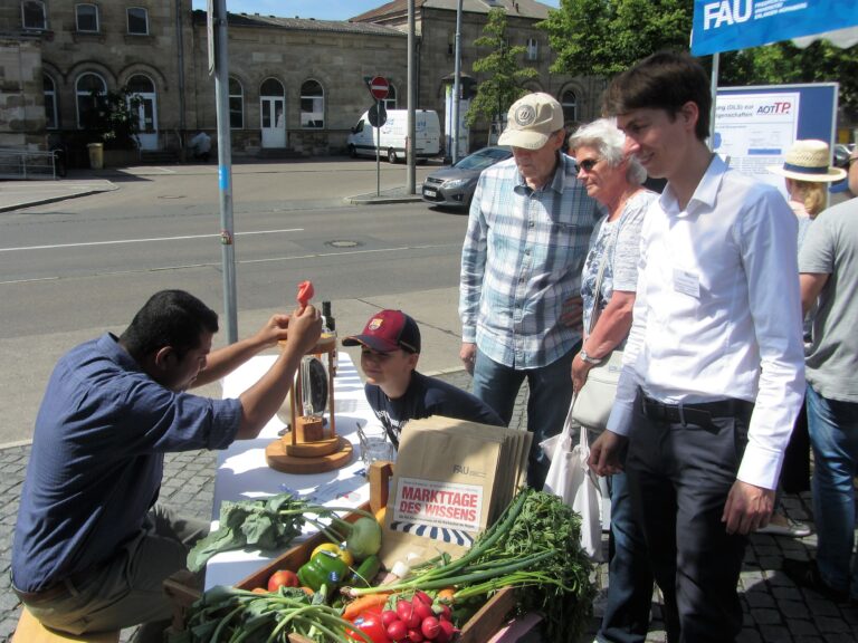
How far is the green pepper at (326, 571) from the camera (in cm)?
208.8
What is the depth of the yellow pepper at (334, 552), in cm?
219.1
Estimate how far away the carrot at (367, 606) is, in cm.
194.6
